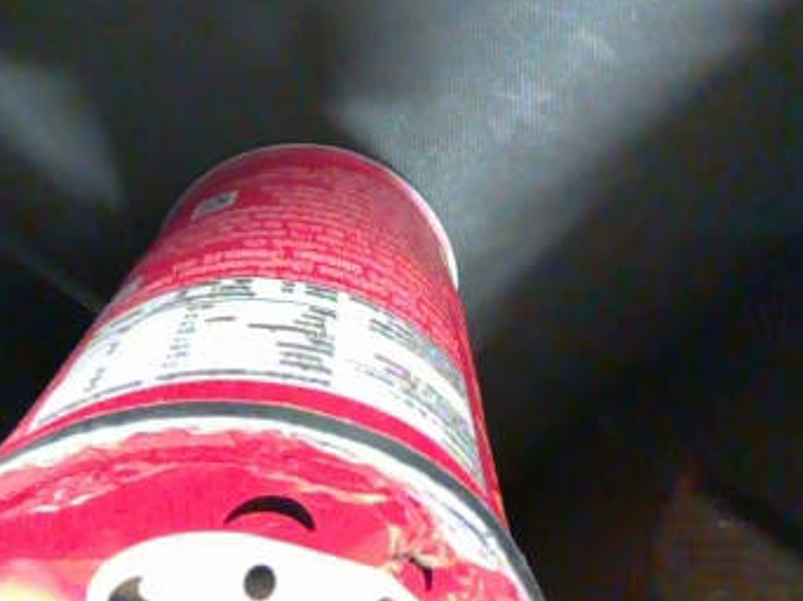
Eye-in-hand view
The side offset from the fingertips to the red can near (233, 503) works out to 5 mm left.
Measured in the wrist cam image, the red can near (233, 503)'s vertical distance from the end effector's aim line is 21 mm up.
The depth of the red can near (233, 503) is 68 mm.
